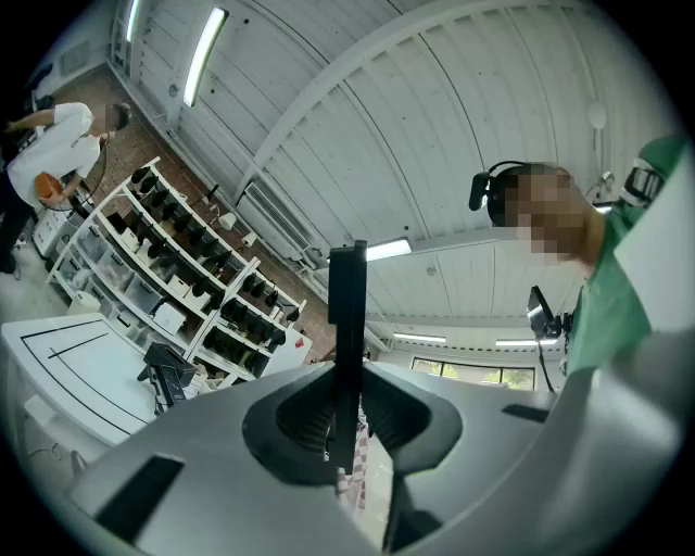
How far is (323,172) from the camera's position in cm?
176.3

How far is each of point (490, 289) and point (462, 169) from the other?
1.83 m

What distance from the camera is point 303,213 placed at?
243.6 centimetres

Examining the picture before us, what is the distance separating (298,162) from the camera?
175.8 cm

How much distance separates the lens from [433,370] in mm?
4132

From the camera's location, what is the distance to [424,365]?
14.300ft

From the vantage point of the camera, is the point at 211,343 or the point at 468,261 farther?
the point at 468,261

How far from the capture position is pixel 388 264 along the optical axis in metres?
2.60

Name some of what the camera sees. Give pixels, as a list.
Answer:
- handset [167,376]

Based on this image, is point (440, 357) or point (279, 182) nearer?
point (279, 182)

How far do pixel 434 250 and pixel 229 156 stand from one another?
3.36 meters

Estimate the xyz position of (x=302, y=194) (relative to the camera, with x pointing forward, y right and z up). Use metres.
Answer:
(2.157, -0.630, 1.218)

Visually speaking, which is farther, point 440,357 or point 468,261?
point 440,357

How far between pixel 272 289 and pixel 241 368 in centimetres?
122.1

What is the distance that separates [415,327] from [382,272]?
1988 millimetres

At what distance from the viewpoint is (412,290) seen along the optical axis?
286.3 cm

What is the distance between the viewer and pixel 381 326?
4.43 metres

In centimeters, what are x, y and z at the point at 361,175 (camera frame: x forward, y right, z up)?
(163.8, 16.0, 116.0)
